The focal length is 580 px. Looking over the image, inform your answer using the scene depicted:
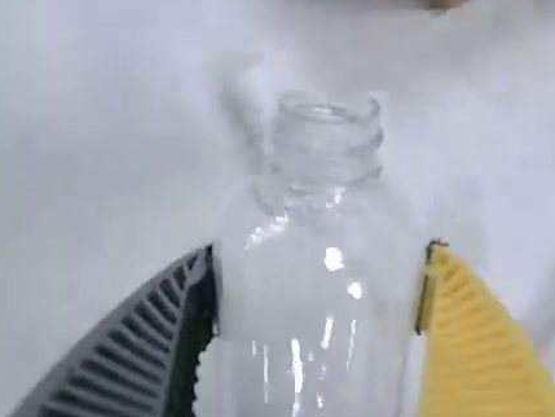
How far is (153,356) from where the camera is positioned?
0.323 feet

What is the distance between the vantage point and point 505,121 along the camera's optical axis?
0.670 feet

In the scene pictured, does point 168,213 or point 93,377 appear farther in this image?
point 168,213

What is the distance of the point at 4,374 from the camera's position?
27.7cm

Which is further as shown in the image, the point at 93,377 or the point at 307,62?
the point at 307,62

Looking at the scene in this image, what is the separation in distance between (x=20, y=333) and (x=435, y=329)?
221 millimetres

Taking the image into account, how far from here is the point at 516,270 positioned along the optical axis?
21.8 cm

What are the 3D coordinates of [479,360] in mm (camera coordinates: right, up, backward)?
(33, -25, -96)

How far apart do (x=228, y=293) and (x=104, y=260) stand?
0.458 feet

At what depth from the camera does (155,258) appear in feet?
0.79

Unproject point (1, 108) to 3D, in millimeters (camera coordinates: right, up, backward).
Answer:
(-111, 41, -237)

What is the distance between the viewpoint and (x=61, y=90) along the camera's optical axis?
228 millimetres

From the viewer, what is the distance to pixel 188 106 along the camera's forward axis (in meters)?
0.22

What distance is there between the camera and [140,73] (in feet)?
0.72

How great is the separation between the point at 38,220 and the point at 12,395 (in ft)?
0.29

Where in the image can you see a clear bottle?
(320, 317)
